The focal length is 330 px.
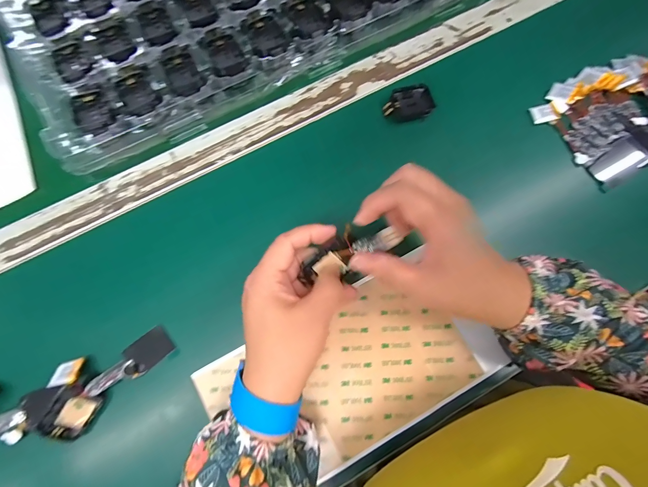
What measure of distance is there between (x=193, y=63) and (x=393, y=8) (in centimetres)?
21.8

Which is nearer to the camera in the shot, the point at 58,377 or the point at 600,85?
the point at 58,377

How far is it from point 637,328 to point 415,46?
13.03 inches

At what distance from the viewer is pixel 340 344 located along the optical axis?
290mm

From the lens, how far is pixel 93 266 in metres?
0.366

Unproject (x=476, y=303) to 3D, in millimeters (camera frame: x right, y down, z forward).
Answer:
(100, 39, 216)

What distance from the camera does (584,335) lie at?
0.219 meters

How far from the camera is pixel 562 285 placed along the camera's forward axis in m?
0.233

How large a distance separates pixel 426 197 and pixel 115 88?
0.312 metres

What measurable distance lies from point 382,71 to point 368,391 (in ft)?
1.062

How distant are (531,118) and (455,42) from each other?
0.119m

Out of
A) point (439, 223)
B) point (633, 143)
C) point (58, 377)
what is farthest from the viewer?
point (633, 143)

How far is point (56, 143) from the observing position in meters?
0.304

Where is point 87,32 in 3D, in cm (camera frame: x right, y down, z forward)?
(-24.2, -21.5, 33.7)

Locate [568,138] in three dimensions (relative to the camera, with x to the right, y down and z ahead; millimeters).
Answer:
(249, -107, 337)

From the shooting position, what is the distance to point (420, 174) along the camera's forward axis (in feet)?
0.743

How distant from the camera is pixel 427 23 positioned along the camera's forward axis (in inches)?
15.17

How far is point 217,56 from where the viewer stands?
33.3 cm

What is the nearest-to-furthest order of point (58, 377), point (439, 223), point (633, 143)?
1. point (439, 223)
2. point (58, 377)
3. point (633, 143)

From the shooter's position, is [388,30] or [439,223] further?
[388,30]

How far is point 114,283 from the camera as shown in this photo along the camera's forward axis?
379mm

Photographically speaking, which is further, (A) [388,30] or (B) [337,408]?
(A) [388,30]

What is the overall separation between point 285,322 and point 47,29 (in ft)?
1.274
